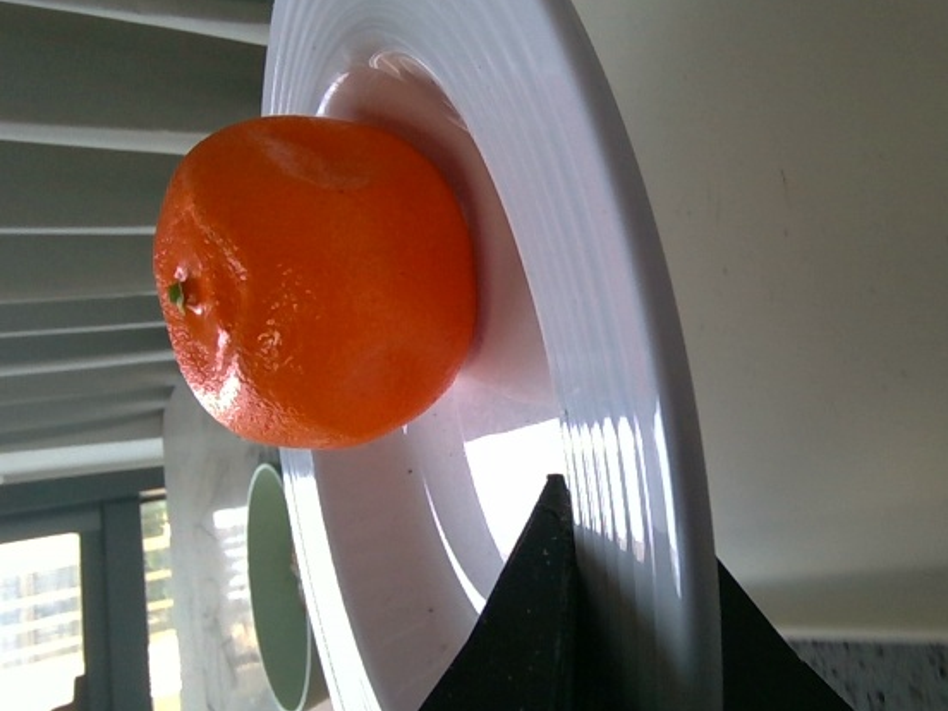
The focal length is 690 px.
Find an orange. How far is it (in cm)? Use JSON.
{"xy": [315, 273], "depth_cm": 12.3}
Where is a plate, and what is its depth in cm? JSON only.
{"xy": [574, 383], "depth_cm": 7.3}
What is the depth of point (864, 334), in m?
0.146
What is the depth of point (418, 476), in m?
0.189
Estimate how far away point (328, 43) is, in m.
0.147
